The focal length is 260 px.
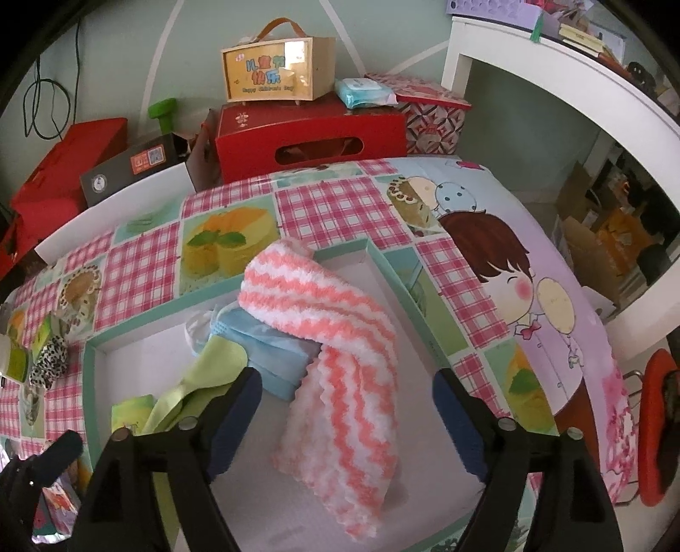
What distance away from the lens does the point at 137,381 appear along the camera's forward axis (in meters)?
0.171

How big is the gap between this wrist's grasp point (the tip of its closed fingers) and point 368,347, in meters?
0.019

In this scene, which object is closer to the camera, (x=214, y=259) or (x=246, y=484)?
(x=246, y=484)

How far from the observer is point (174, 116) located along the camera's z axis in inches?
16.10

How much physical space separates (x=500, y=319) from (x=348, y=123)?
1.265 feet

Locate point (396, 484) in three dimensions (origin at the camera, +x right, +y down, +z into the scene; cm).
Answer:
(3.6, 13.0, 14.7)

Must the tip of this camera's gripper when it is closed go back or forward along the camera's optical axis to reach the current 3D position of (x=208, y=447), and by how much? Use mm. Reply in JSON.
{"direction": "back", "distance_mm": 71}

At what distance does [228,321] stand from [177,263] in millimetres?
126

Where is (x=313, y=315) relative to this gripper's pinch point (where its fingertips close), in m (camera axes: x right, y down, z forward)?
(-0.021, -0.026, 0.034)

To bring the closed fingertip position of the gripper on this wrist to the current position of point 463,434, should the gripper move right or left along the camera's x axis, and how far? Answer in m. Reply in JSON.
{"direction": "right", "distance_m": 0.038}

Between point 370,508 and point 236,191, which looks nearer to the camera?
point 370,508

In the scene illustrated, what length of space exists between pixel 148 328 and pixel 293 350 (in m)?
0.144

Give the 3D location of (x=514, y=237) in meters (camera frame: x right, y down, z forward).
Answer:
(0.210, -0.076, 0.269)

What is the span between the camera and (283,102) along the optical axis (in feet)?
1.340

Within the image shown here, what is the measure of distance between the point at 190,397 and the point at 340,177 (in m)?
0.303

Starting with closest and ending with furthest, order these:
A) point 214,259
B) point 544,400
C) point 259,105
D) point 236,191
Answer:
point 544,400, point 214,259, point 236,191, point 259,105

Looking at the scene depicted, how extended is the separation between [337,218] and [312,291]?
13.1 cm

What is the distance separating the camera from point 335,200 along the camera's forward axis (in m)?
0.293

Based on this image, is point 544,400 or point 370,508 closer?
point 370,508

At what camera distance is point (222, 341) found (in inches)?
6.76

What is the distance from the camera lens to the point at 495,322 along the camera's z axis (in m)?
0.216

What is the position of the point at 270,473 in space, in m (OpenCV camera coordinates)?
(-0.052, 0.122, 0.148)

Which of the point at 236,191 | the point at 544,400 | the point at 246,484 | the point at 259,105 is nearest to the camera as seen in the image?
the point at 246,484

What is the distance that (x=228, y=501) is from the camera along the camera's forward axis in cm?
13.2

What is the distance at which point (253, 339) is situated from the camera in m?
0.176

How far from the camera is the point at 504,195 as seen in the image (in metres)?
0.322

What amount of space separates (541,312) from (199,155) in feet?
1.787
